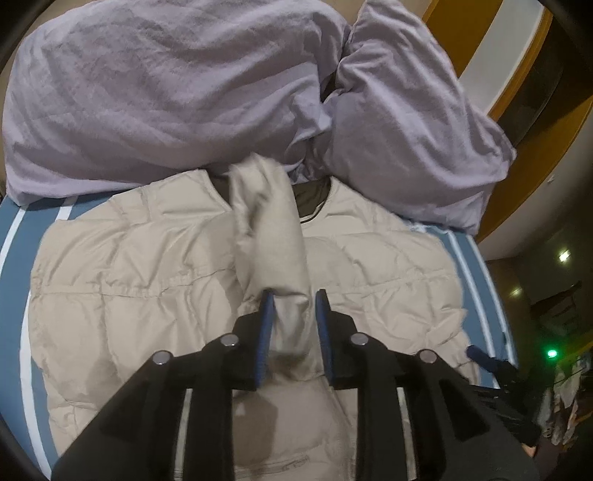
1. Which object lies further away from the lens, pixel column 169, row 332 or pixel column 238, row 332?
I'd go with pixel column 169, row 332.
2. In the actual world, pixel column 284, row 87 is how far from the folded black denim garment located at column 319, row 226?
There isn't a folded black denim garment in this view.
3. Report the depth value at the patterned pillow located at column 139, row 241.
This photo doesn't show any patterned pillow.
4. Are the camera and pixel column 348, row 263 less than 100 mm apart? Write 1 for yes and 0 for no.
0
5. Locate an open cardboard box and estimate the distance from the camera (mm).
I can't answer that: there isn't an open cardboard box in the photo.
6. Locate a pillow with one point.
column 407, row 122
